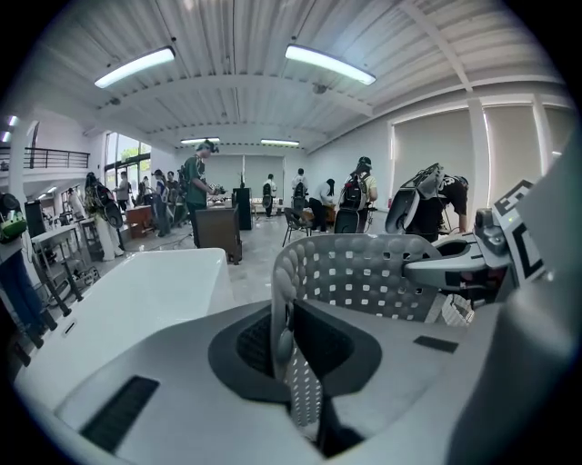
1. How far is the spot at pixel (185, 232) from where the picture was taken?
119.0in.
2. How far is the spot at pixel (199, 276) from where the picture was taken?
23.0in.
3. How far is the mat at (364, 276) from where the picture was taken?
6.5in.
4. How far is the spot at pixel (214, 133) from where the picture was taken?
125.2in.
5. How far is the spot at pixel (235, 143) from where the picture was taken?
162.5in.
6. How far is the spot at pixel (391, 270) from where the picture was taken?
6.0in.
